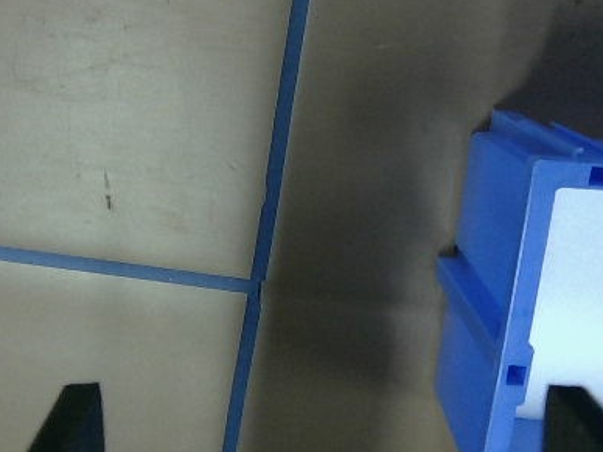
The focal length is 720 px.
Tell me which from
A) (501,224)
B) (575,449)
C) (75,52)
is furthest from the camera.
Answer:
(75,52)

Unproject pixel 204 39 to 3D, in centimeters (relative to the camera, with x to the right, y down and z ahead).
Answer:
(-5.8, -11.1, 41.8)

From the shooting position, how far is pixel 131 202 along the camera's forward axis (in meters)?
0.448

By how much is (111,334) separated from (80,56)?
18.4cm

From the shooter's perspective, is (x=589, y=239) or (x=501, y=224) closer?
(x=501, y=224)

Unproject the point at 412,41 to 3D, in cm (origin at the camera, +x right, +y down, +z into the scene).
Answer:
(6.5, -10.9, 42.2)

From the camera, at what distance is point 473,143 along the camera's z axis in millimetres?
439

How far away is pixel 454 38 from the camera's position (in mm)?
422

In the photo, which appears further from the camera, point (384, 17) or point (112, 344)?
point (112, 344)

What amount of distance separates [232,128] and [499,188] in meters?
0.159

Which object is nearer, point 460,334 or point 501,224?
point 501,224

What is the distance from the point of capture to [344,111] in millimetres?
434

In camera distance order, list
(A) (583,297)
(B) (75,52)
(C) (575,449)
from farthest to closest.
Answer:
(A) (583,297) > (B) (75,52) > (C) (575,449)

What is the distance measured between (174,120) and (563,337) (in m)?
0.280

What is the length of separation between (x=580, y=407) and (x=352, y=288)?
33.7cm

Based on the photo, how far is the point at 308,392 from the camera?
495 mm

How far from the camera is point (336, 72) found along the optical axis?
0.427 m

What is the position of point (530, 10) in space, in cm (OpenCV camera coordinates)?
(13.3, -12.5, 41.9)

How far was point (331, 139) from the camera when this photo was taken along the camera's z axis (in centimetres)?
43.9

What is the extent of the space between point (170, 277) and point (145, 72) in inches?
5.24

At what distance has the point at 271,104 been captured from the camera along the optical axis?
1.415ft

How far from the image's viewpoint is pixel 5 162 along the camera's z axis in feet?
1.434

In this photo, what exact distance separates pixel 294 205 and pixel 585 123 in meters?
0.182
